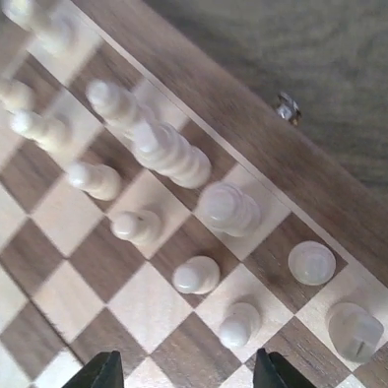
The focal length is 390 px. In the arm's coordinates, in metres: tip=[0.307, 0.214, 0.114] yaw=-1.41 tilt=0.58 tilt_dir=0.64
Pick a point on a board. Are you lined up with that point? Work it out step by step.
Board: pixel (155, 306)
Going straight down, the gripper lands at: (223, 340)
Error right in the image ≈ -0.036 m
Error up in the image ≈ 0.008 m
Image right, in the arm's axes = (cos(yaw), sin(yaw)) = (cos(-1.41), sin(-1.41)) = (0.160, -0.987)
Image up, in the arm's axes = (-sin(yaw), cos(yaw)) = (0.987, 0.160)
Move = error right × image right + error up × image up = -0.036 × (0.160, -0.987) + 0.008 × (0.987, 0.160) = (0.002, 0.037) m
Goal = tip + move = (0.307, 0.214) + (0.002, 0.037) = (0.309, 0.251) m
Distance to move = √(0.002² + 0.037²) = 0.037 m
Lined up (within 0.02 m)? 0.037 ≥ 0.02, so no
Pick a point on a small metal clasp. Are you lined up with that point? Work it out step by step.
Small metal clasp: pixel (291, 107)
Going straight down, the gripper lands at: (223, 340)
Error right in the image ≈ 0.024 m
Error up in the image ≈ 0.095 m
Image right, in the arm's axes = (cos(yaw), sin(yaw)) = (cos(-1.41), sin(-1.41)) = (0.160, -0.987)
Image up, in the arm's axes = (-sin(yaw), cos(yaw)) = (0.987, 0.160)
Move = error right × image right + error up × image up = 0.024 × (0.160, -0.987) + 0.095 × (0.987, 0.160) = (0.098, -0.008) m
Goal = tip + move = (0.307, 0.214) + (0.098, -0.008) = (0.405, 0.206) m
Distance to move = √(0.098² + (-0.008)²) = 0.098 m
Lined up (within 0.02 m)? 0.098 ≥ 0.02, so no
